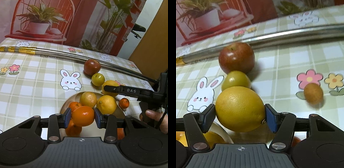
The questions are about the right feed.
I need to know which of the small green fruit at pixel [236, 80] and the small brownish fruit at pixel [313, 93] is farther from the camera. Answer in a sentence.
When the small green fruit at pixel [236, 80] and the small brownish fruit at pixel [313, 93] are compared by camera distance, the farther is the small green fruit.
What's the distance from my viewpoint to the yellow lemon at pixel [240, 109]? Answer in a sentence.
The range from the camera to the yellow lemon at pixel [240, 109] is 11.8 cm.
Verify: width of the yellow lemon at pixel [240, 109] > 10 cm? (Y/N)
N
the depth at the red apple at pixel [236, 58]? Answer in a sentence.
The range from the camera to the red apple at pixel [236, 58] is 22.5 cm.
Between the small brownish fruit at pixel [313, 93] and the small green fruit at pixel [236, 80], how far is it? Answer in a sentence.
The straight-line distance between the small green fruit at pixel [236, 80] and the small brownish fruit at pixel [313, 93] is 11.0 cm.
